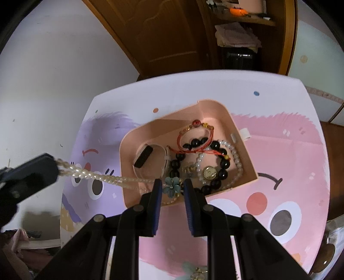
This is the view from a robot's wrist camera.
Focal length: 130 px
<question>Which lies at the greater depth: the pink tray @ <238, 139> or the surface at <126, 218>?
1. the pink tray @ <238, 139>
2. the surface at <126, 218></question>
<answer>1. the pink tray @ <238, 139></answer>
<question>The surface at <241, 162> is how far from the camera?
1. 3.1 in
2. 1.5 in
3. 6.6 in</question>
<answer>3. 6.6 in</answer>
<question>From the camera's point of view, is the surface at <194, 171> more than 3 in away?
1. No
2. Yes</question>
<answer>2. Yes</answer>
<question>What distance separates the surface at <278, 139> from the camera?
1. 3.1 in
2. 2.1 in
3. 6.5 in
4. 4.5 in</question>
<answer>3. 6.5 in</answer>
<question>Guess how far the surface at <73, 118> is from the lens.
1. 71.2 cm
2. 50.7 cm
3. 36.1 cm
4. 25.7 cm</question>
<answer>1. 71.2 cm</answer>
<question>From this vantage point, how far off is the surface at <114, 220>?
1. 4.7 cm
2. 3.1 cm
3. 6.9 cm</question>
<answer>3. 6.9 cm</answer>
